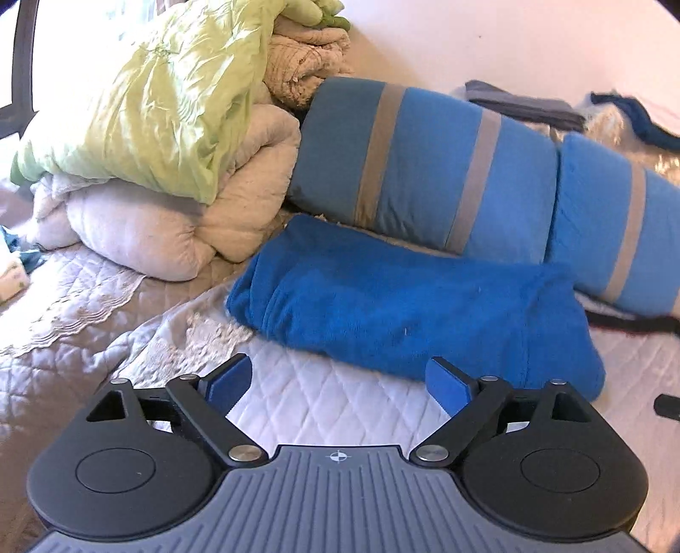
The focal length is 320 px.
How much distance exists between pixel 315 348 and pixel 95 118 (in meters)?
0.479

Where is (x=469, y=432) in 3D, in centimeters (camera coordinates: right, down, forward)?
(3.1, 3.4, 6.8)

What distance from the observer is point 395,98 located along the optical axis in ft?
1.876

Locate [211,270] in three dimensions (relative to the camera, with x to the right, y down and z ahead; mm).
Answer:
(-215, -35, 501)

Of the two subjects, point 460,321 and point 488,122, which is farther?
point 488,122

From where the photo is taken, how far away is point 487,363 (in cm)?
32.8

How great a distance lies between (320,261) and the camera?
427mm

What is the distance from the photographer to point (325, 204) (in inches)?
25.25

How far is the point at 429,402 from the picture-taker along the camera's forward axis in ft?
1.081

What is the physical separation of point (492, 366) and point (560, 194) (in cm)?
42.9

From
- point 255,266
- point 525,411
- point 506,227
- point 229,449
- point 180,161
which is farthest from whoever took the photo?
point 506,227

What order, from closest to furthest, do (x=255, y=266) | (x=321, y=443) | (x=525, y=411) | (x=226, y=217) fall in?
1. (x=525, y=411)
2. (x=321, y=443)
3. (x=255, y=266)
4. (x=226, y=217)

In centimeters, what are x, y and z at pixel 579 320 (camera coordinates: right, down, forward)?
(36.1, 4.3, 38.2)

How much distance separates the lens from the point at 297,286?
0.373 metres

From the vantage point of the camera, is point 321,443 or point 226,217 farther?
point 226,217

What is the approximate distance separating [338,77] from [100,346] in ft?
2.254

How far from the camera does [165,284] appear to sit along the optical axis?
0.457 meters

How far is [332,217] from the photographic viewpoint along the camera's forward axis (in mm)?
654

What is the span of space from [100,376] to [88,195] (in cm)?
34.3

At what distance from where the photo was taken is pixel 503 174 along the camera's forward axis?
54.1 cm

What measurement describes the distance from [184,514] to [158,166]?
15.51 inches

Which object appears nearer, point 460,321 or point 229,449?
point 229,449

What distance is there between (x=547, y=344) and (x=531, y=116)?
538 millimetres
